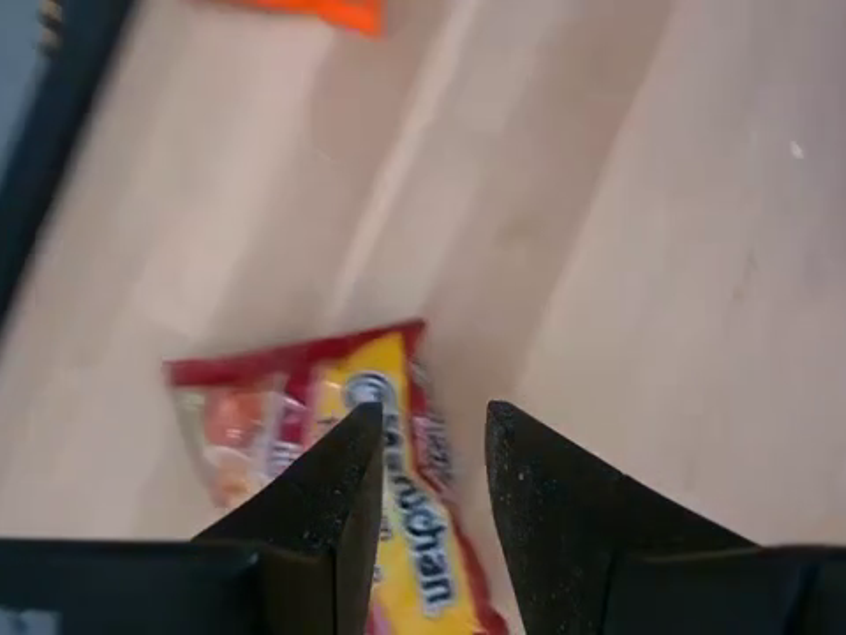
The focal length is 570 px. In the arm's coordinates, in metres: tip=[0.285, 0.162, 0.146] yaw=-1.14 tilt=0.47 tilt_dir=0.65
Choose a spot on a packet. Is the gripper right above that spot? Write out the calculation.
Packet: pixel (261, 399)
Going straight down, the gripper lands at: (439, 400)
Offset right in the picture ≈ -0.072 m
Offset up in the picture ≈ 0.001 m
Picture right, in the arm's axes = (cos(yaw), sin(yaw)) = (cos(-1.14), sin(-1.14)) = (0.418, -0.909)
Picture up, in the arm's axes = (-sin(yaw), cos(yaw)) = (0.909, 0.418)
Move = offset right × picture right + offset up × picture up = -0.072 × (0.418, -0.909) + 0.001 × (0.909, 0.418) = (-0.029, 0.066) m
New position = tip + move = (0.285, 0.162) + (-0.029, 0.066) = (0.256, 0.228) m
Distance to move = √((-0.029)² + 0.066²) = 0.072 m
Lined up (within 0.02 m)? 0.072 ≥ 0.02, so no
